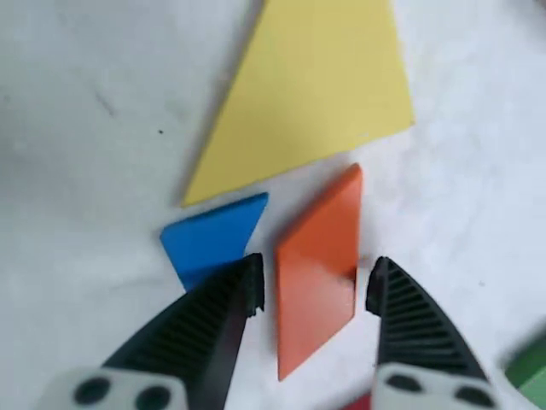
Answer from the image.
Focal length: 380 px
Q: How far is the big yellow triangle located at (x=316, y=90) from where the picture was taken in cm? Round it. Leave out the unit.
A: 10
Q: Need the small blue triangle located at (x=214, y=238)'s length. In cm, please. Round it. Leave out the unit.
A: 3
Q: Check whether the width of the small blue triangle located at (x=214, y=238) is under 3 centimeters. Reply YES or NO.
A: YES
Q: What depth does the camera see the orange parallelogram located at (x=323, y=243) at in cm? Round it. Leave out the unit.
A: 11
